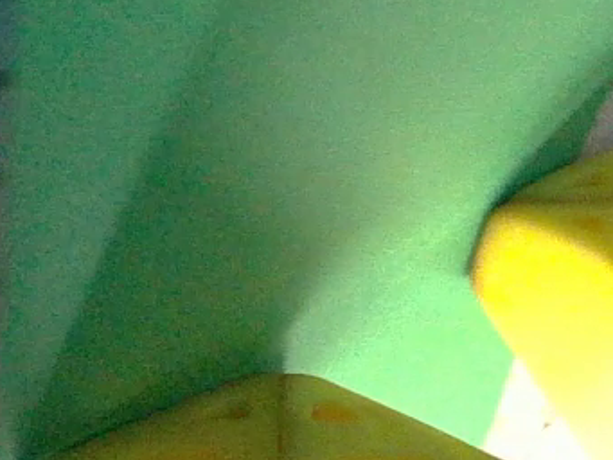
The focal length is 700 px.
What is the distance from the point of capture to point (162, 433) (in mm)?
75

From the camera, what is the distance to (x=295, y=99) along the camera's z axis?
0.070 m

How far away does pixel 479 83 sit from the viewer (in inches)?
3.51

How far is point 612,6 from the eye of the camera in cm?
10.0

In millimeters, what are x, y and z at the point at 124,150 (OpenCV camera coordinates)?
(-16, -7, 60)

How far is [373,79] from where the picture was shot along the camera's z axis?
0.076 metres

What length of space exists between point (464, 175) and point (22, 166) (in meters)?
0.062

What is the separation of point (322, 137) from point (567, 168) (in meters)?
0.054

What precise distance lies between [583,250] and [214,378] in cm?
5.0

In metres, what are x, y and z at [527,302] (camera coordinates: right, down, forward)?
(0.032, 0.010, 0.104)

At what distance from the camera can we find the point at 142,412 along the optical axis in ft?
0.266

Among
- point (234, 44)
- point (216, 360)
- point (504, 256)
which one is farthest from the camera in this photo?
point (504, 256)

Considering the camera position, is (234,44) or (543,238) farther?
(543,238)

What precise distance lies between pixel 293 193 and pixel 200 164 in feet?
0.046

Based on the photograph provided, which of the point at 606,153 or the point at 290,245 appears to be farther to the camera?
the point at 606,153

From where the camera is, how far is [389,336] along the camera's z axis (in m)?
0.108

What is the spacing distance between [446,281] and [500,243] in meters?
0.010

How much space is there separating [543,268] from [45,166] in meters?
0.070

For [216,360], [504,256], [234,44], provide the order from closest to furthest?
[234,44] < [216,360] < [504,256]

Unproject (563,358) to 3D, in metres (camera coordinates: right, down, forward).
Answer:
(0.035, 0.017, 0.100)

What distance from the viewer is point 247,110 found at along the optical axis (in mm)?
67

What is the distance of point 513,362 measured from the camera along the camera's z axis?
0.144m
